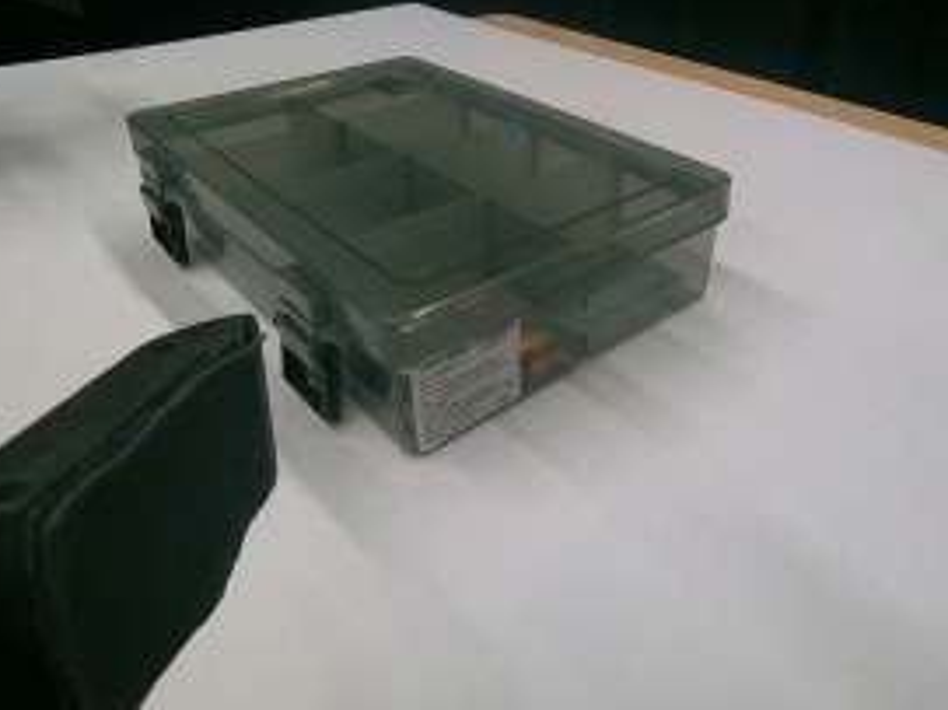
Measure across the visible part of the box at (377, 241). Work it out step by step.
Physical size: about 19.1 cm
Edges: (139, 156), (633, 333)
Apparent size = sqrt((633 - 139)^2 + (333 - 156)^2) = 525 px
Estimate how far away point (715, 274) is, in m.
0.291
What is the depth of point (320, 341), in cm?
20.1
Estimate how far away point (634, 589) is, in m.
0.172
